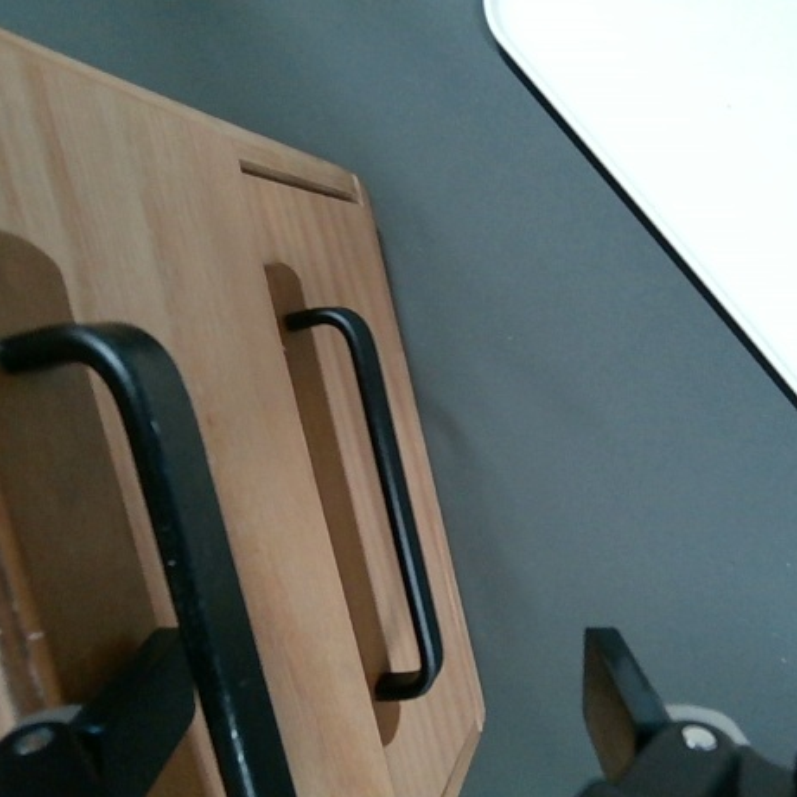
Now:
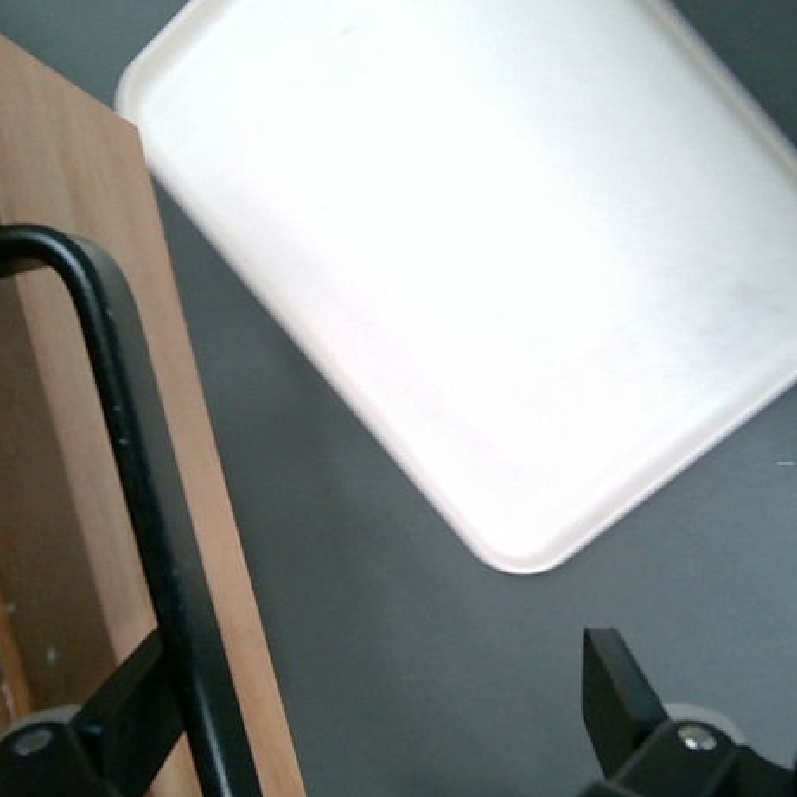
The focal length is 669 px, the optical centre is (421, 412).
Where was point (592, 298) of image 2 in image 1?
out of view
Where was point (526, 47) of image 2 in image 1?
out of view
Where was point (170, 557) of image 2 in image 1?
moved
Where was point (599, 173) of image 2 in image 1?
out of view
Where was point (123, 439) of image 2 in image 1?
moved
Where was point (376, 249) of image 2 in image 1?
out of view
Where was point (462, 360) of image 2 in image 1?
out of view
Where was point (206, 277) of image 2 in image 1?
[581, 189]
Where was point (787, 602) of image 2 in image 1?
out of view
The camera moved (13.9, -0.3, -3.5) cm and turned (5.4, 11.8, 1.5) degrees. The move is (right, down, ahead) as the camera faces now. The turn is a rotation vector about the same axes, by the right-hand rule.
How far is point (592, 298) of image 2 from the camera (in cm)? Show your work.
Same point in image 1: out of view, so can't triangulate
Depth ≈ 37.9 cm
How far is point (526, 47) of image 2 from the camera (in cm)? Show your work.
Same point in image 1: out of view, so can't triangulate
Depth ≈ 36.8 cm
